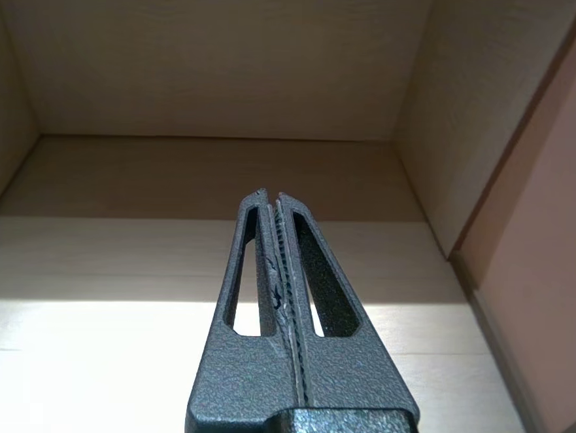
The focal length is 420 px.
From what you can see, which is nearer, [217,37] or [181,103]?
[217,37]

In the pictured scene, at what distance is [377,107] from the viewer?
134.4cm

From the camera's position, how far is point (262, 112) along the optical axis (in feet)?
4.312

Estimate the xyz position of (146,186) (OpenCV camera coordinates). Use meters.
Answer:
(-0.400, -0.086, 1.158)

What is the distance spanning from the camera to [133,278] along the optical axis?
3.048 feet

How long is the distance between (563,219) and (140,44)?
1056 millimetres

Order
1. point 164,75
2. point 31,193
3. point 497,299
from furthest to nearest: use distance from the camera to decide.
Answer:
point 164,75 → point 31,193 → point 497,299

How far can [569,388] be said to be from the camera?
70.6 centimetres

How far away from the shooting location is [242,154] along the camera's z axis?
1.305m

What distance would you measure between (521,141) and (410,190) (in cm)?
44.0

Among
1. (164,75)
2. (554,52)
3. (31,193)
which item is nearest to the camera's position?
(554,52)

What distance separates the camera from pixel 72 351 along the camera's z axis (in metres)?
0.783

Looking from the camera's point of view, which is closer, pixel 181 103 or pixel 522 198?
pixel 522 198

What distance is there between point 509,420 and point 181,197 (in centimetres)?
87.5

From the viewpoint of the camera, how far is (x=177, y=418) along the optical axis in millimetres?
721

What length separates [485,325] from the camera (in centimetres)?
91.5

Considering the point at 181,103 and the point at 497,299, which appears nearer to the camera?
the point at 497,299

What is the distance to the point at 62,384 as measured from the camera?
734 mm

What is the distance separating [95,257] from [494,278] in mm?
873

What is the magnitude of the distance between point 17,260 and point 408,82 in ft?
3.810

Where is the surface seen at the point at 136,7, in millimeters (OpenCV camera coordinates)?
(-396, -546, 1068)

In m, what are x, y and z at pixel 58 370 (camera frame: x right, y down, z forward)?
(-0.435, 0.292, 0.753)

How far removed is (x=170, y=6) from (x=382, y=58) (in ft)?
1.973
